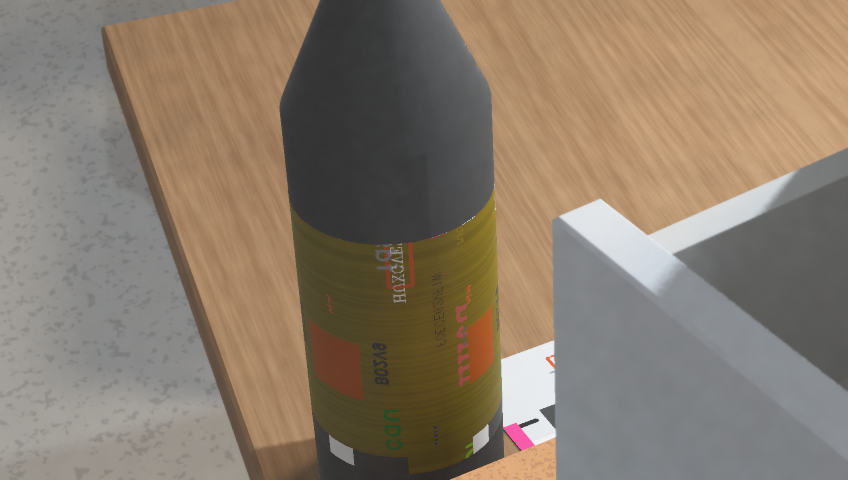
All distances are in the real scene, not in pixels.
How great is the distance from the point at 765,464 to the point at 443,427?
411mm

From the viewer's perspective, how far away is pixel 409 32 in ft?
2.283

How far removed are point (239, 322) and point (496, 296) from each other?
195mm

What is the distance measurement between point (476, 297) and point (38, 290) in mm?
1599

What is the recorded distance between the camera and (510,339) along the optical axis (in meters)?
0.916

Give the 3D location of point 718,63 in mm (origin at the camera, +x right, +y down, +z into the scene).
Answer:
(157, -94, 1094)

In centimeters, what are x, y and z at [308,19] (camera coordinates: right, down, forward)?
(-6.5, -12.4, 115.3)

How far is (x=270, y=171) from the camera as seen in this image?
3.388ft

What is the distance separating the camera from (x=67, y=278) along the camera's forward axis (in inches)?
90.79

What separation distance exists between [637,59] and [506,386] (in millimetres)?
278

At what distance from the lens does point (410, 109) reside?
2.299 ft

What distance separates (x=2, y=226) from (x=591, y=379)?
2043 mm

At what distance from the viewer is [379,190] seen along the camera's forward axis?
2.333 ft

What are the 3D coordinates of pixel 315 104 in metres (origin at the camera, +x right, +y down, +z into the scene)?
(-0.037, -0.047, 0.708)

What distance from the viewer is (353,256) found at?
2.398ft

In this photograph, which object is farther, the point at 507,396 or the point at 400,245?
the point at 507,396

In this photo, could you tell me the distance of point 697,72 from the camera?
1088mm

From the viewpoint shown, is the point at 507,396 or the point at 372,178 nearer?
the point at 372,178

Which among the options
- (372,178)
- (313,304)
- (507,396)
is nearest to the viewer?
(372,178)

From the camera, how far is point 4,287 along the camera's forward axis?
7.541 feet

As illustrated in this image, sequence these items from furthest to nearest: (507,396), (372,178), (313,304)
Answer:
1. (507,396)
2. (313,304)
3. (372,178)

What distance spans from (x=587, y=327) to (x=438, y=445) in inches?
14.83
